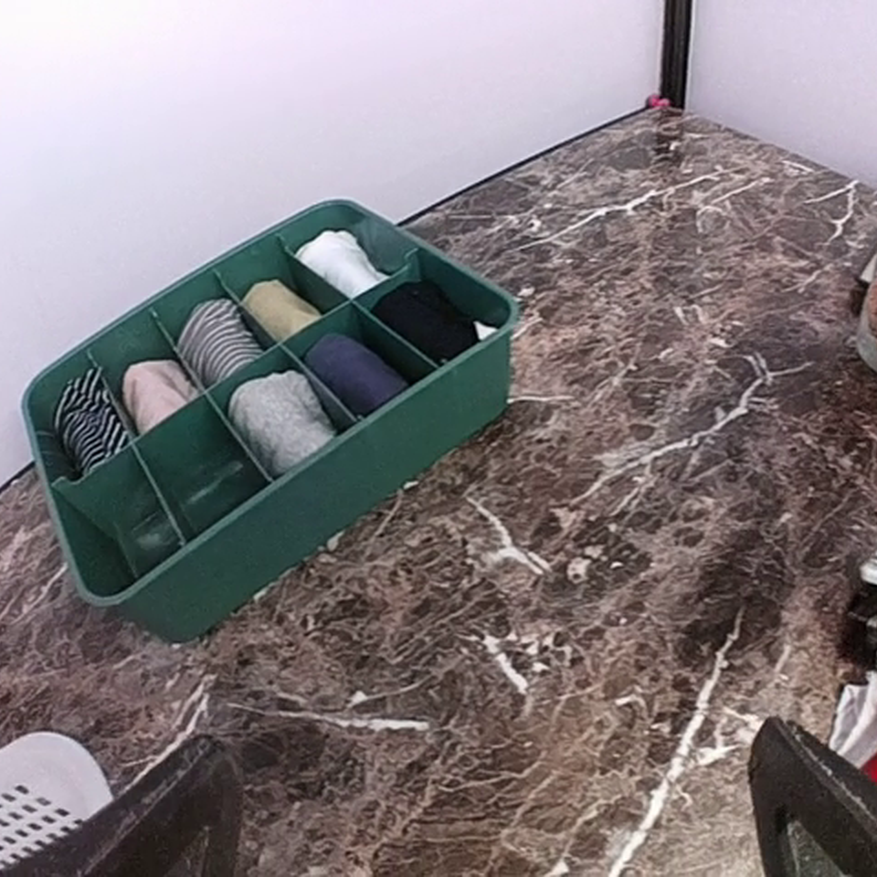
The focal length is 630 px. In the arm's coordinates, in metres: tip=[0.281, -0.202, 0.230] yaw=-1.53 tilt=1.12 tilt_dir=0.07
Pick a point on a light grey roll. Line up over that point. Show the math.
Light grey roll: at (276, 412)
Where the gripper would land: (524, 847)
Gap right in the image: about -0.140 m
Gap up in the image: about 0.236 m
Image right, in the arm's axes = (cos(yaw), sin(yaw)) = (cos(-1.53), sin(-1.53)) = (0.041, -0.999)
Image up, in the arm's axes = (-sin(yaw), cos(yaw)) = (0.999, 0.041)
Move = gap right * image right + gap up * image up = -0.140 * (0.041, -0.999) + 0.236 * (0.999, 0.041) = (0.230, 0.150) m
Goal = tip + move = (0.281, -0.202) + (0.230, 0.150) = (0.511, -0.052) m
Distance to move = sqrt(0.230^2 + 0.150^2) = 0.275 m
Lined up before the move (within 0.02 m)? 0.275 >= 0.02, so no
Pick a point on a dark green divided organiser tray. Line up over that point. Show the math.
Dark green divided organiser tray: at (189, 492)
Where the gripper would land: (524, 847)
Gap right in the image: about -0.219 m
Gap up in the image: about 0.213 m
Image right, in the arm's axes = (cos(yaw), sin(yaw)) = (cos(-1.53), sin(-1.53)) = (0.041, -0.999)
Image up, in the arm's axes = (-sin(yaw), cos(yaw)) = (0.999, 0.041)
Move = gap right * image right + gap up * image up = -0.219 * (0.041, -0.999) + 0.213 * (0.999, 0.041) = (0.204, 0.228) m
Goal = tip + move = (0.281, -0.202) + (0.204, 0.228) = (0.485, 0.026) m
Distance to move = sqrt(0.204^2 + 0.228^2) = 0.306 m
Lined up before the move (within 0.02 m)? 0.306 >= 0.02, so no
